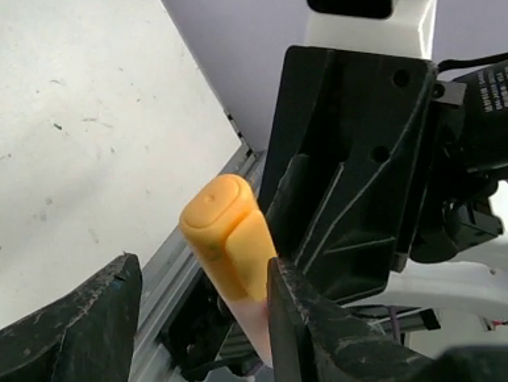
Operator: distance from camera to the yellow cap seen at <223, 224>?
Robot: Roughly 13.6 centimeters.
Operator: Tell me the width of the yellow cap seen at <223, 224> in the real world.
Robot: Roughly 2.2 centimeters.
